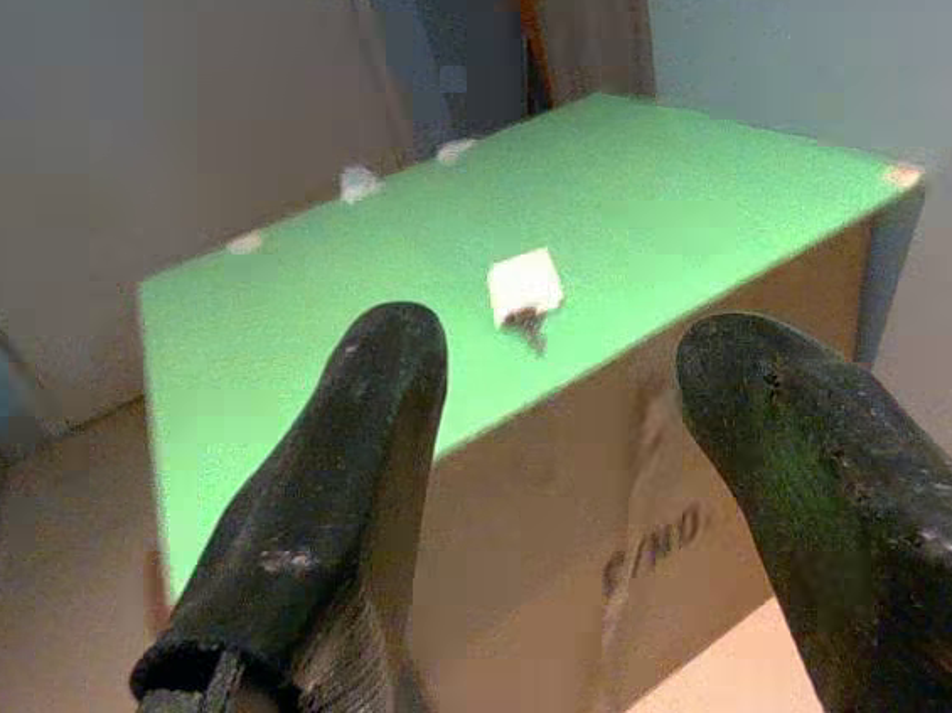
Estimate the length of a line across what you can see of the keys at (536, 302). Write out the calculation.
Physical size: about 5.0 cm
Opposite edges: (493, 311), (562, 297)
Apparent size = sqrt((562 - 493)^2 + (311 - 297)^2) = 70 px
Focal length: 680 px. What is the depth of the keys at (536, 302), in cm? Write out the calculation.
Depth = focal length * physical size / apparent size = 680 * 5.0 / 70 = 48.6 cm
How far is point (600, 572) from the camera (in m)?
0.562
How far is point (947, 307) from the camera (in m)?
0.563
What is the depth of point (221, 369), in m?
0.510
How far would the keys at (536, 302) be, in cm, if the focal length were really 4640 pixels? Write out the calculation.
Depth = focal length * physical size / apparent size = 4640 * 5.0 / 70 = 331.4 cm
